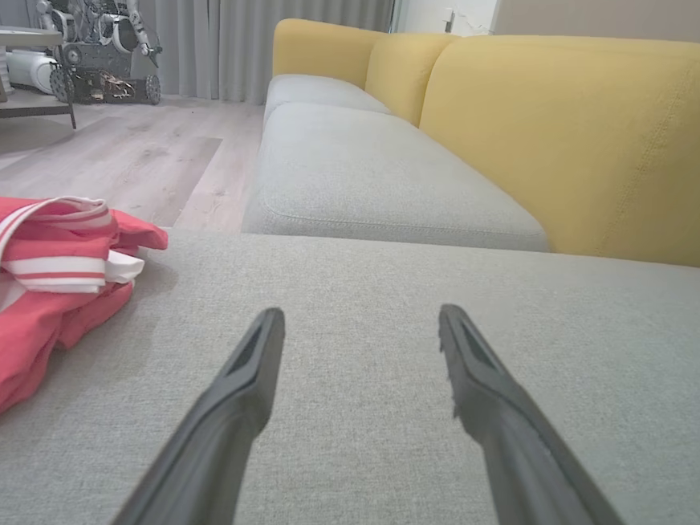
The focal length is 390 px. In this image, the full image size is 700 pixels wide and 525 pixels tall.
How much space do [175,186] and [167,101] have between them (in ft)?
6.426

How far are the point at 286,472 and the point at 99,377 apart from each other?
0.140 m

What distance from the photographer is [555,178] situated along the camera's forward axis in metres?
0.794

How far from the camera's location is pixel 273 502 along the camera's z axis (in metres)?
0.195

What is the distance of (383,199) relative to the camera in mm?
696

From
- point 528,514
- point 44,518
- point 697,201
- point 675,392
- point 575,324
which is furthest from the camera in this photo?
point 697,201

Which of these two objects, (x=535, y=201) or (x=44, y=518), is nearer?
(x=44, y=518)

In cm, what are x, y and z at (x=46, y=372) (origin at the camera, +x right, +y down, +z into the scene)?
(-19.7, 7.1, 24.9)

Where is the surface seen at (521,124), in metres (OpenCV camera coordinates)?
(0.403, -0.324, 0.926)

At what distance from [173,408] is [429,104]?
60.58 inches

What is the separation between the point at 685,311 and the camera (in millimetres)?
415

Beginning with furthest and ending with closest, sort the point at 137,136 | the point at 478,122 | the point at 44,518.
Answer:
the point at 137,136
the point at 478,122
the point at 44,518

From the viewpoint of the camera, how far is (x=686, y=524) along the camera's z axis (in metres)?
0.207

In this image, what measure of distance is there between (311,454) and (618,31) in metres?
1.352

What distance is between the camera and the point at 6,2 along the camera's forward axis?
2881mm

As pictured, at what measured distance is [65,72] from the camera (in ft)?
8.421

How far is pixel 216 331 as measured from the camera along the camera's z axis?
298mm

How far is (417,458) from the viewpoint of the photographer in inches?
8.81

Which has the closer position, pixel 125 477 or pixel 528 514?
pixel 528 514

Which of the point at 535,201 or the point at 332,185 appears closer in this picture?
the point at 332,185

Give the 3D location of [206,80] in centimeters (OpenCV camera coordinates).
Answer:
(-122.5, -155.6, 344.5)

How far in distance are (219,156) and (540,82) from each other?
1593 mm

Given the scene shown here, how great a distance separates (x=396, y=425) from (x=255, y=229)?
0.485 m
